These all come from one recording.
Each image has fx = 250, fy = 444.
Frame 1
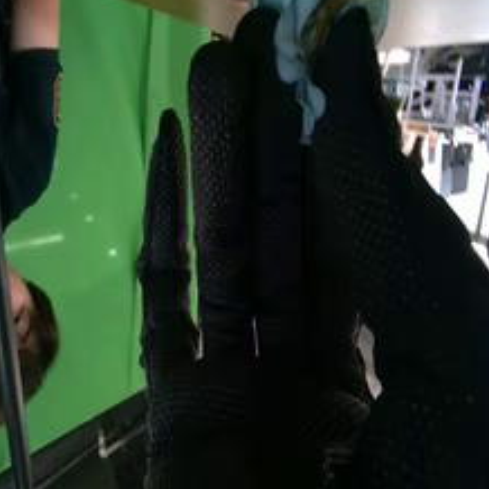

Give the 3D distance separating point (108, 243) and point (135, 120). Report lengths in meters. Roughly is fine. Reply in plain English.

Point (135, 120) lies at a distance from point (108, 243) of about 0.4 meters.

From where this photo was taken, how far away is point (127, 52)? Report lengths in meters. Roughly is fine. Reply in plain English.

Point (127, 52) sits 1.1 meters from the camera.

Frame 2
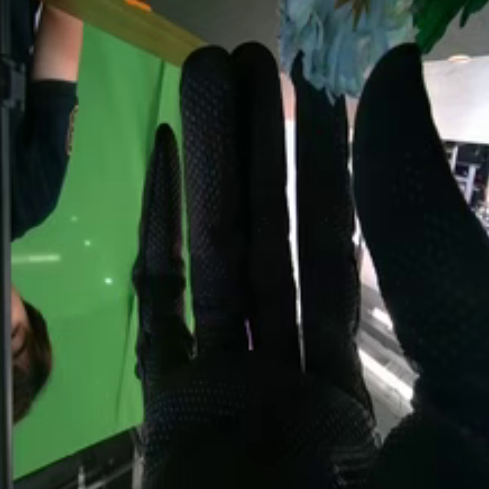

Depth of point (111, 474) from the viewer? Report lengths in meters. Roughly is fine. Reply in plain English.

Point (111, 474) lies at roughly 2.5 meters from the camera.

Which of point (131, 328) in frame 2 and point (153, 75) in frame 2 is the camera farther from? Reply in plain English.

Between point (131, 328) in frame 2 and point (153, 75) in frame 2, the more distant from the lens is point (131, 328) in frame 2.

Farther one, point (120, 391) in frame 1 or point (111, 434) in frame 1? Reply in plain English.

Checking point (120, 391) in frame 1 against point (111, 434) in frame 1, the farther from the camera turns out to be point (111, 434) in frame 1.

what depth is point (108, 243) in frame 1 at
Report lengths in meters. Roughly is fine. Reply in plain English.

The distance from the camera to point (108, 243) in frame 1 is 1.2 meters.

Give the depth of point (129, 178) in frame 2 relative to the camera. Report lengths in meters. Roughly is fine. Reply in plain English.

Measured from the camera, point (129, 178) in frame 2 is 1.2 meters away.

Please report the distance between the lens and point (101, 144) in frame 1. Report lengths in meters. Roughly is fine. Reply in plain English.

The camera sees point (101, 144) in frame 1 at a depth of 1.1 meters.

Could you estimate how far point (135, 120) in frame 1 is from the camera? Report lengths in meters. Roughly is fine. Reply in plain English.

The camera is separated from point (135, 120) in frame 1 by 1.2 meters.

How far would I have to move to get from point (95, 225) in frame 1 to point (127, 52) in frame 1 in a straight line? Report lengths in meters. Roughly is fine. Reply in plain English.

Going straight from point (95, 225) in frame 1 to point (127, 52) in frame 1 covers 0.5 meters.

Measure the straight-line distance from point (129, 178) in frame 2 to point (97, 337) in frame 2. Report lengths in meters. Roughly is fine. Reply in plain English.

The real-world distance between point (129, 178) in frame 2 and point (97, 337) in frame 2 is approximately 0.5 meters.

